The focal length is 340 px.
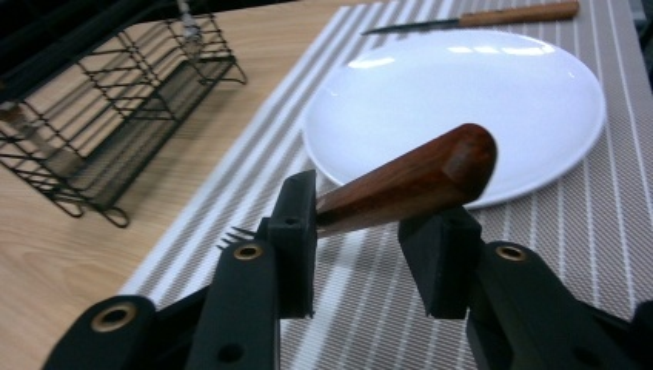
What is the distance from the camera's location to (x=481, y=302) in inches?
2.83

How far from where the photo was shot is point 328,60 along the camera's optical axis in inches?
14.40

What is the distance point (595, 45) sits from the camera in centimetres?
26.6

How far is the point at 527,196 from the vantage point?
7.60 inches

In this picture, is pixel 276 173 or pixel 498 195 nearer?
pixel 498 195

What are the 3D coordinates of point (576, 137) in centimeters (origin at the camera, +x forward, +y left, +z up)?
(19.6, -14.8, 2.7)

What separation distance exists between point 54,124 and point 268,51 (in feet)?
1.03

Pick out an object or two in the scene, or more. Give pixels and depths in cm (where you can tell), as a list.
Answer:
- knife [478, 19]: 32.8 cm
- plate [462, 99]: 25.9 cm
- black wire rack [116, 99]
- dark wooden handle [408, 181]

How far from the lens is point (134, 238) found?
0.26 m

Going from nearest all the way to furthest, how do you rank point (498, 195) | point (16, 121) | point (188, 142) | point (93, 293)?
point (498, 195)
point (16, 121)
point (93, 293)
point (188, 142)

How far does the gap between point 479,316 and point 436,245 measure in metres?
0.02

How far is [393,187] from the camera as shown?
74mm

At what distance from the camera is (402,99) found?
0.28 m

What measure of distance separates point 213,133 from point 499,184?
25.7 centimetres

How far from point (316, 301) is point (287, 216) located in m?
0.12

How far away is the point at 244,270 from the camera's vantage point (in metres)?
0.07

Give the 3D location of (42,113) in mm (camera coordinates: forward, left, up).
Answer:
(496, 423, 106)

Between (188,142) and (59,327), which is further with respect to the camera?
(188,142)
